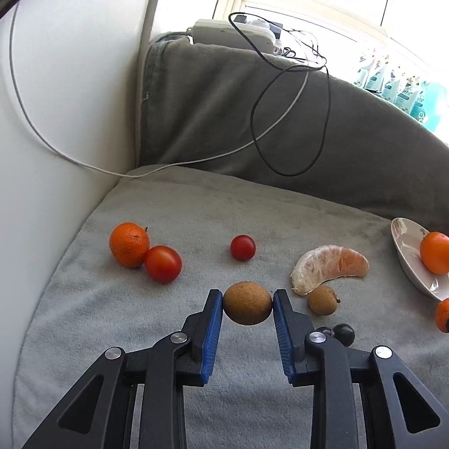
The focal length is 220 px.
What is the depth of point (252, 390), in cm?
13.1
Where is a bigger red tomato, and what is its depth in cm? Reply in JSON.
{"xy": [163, 263], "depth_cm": 17.2}
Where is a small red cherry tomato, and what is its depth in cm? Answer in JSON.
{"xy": [242, 247], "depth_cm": 21.4}
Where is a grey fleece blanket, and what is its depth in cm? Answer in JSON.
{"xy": [181, 209], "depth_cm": 25.3}
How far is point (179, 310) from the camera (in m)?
0.167
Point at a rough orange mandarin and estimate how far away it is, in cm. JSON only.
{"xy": [129, 243], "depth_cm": 16.7}
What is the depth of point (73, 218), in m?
0.184
